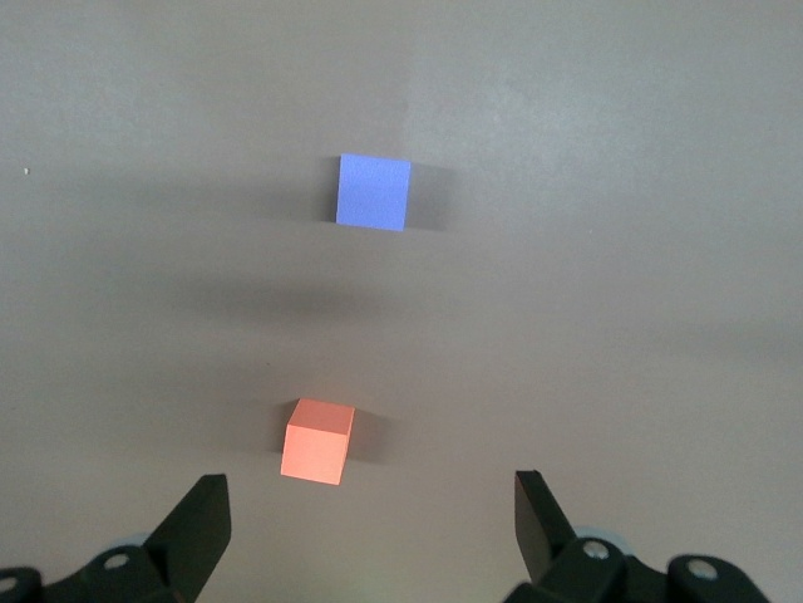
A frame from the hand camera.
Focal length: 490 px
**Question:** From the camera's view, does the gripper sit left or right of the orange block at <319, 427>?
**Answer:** right

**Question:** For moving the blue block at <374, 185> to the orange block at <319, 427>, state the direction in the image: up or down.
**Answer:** down

